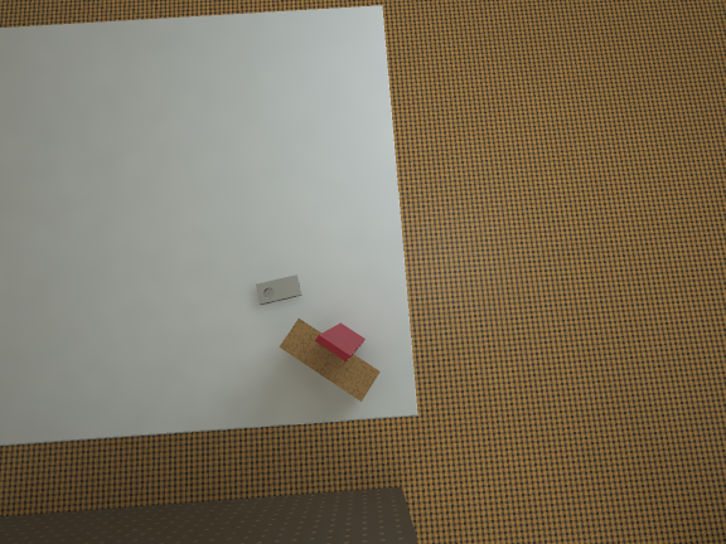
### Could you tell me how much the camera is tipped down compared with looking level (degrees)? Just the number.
79

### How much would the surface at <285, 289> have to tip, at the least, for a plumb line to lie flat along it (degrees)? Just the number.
90

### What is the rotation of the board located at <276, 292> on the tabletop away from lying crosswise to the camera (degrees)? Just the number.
13

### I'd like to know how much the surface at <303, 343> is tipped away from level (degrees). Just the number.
0

